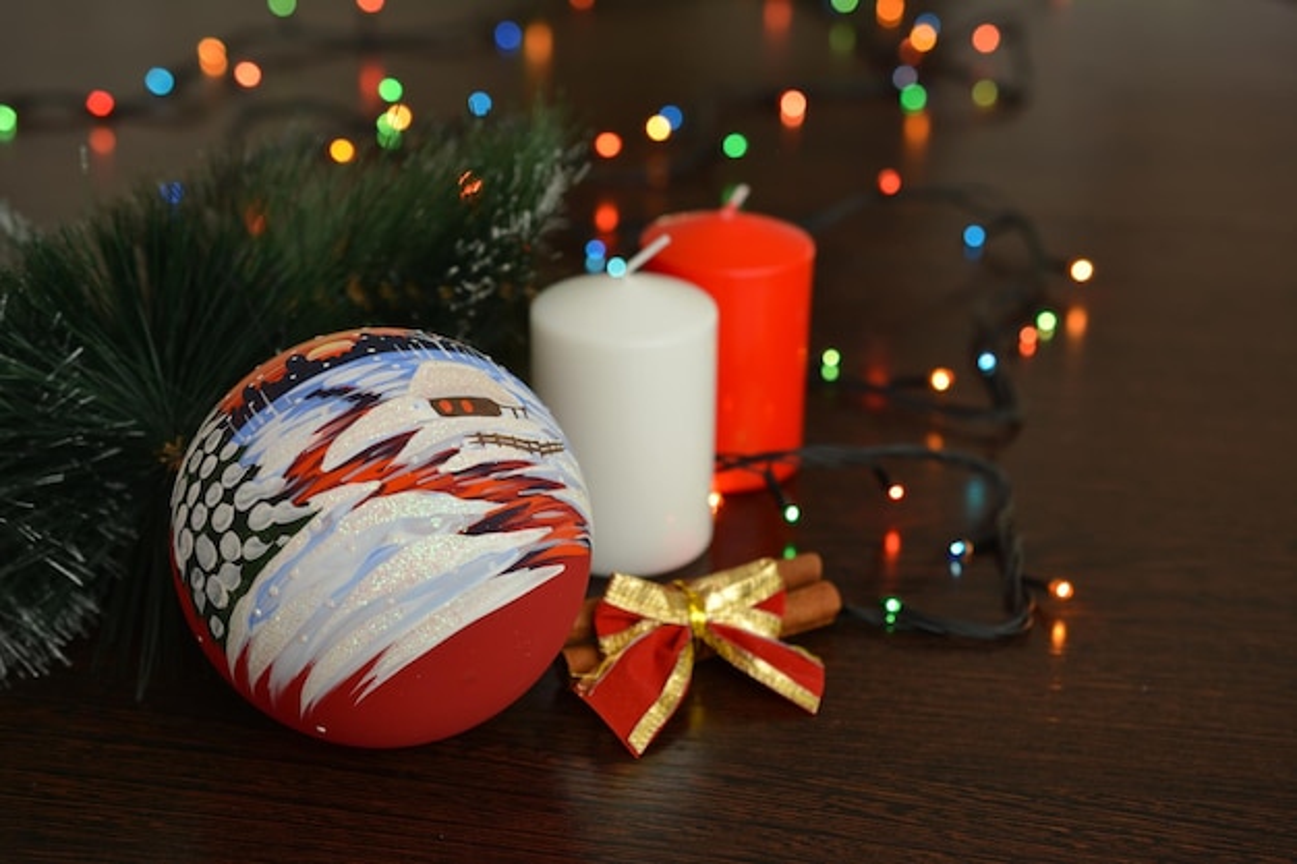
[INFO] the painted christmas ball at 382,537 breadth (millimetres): 96
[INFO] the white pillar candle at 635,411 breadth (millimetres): 41
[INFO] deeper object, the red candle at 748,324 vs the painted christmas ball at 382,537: red candle
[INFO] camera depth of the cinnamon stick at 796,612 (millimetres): 629
